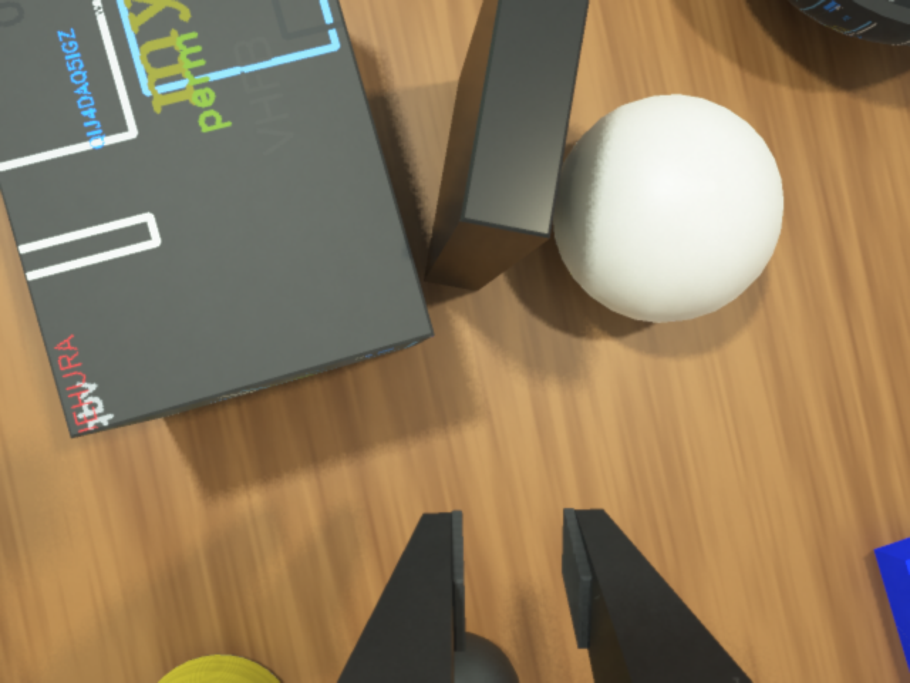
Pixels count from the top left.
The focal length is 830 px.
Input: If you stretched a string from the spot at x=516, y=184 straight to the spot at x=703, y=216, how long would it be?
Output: 8.0 centimetres
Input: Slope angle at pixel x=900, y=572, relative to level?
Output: 90°
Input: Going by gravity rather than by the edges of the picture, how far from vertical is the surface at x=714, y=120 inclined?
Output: 52°
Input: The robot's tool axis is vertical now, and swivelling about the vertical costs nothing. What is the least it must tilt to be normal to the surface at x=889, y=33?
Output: 82°
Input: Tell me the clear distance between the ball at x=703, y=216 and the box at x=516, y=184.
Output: 1.6 centimetres
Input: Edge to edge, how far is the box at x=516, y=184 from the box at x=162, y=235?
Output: 0.9 centimetres
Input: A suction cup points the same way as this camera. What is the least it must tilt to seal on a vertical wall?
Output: 84°
